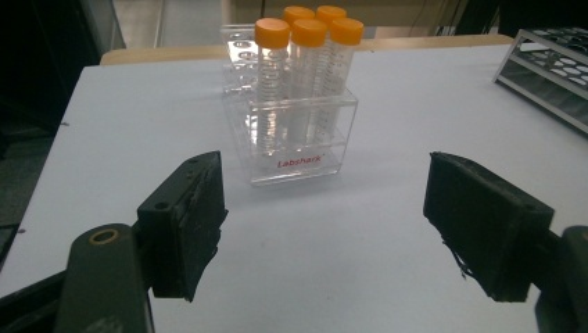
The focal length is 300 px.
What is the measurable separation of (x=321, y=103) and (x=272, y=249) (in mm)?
105

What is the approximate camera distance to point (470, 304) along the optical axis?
7.30 inches

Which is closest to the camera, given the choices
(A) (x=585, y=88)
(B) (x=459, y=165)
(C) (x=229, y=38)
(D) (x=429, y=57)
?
(B) (x=459, y=165)

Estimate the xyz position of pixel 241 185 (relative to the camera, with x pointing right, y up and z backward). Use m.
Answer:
(-0.041, -0.015, -0.243)

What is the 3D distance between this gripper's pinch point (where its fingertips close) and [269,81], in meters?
0.106

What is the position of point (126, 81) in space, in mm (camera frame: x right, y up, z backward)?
(-194, 99, -348)

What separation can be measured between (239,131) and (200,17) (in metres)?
2.630

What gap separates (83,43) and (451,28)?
1.812 m

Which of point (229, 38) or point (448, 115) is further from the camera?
point (448, 115)

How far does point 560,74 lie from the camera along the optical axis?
358 millimetres

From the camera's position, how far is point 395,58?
1.511 ft

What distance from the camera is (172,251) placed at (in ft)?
0.222

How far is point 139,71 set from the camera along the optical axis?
36.7 cm

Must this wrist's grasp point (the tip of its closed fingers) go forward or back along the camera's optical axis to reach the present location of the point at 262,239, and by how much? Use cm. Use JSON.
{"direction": "forward", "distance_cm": 9.4}

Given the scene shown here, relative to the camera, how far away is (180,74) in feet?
1.212

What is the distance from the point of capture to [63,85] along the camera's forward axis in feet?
3.620

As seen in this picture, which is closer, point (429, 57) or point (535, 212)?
point (535, 212)

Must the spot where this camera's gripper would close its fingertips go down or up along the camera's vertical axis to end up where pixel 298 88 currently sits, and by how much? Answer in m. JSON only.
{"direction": "up", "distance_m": 0.062}

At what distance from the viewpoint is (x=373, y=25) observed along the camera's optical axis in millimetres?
1613

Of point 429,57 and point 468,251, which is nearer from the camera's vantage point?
point 468,251

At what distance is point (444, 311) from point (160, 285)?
175mm

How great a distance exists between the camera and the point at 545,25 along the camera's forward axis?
115.1 centimetres

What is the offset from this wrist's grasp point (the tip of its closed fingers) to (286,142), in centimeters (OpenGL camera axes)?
(-1.5, 2.6, -11.7)

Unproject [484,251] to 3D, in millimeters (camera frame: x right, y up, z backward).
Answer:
(48, -21, -75)

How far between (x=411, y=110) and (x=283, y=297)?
0.268m

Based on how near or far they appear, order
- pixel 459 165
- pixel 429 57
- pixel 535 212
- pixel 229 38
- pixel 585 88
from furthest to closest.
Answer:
pixel 429 57 → pixel 585 88 → pixel 229 38 → pixel 459 165 → pixel 535 212

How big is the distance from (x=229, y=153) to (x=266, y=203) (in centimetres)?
6.7
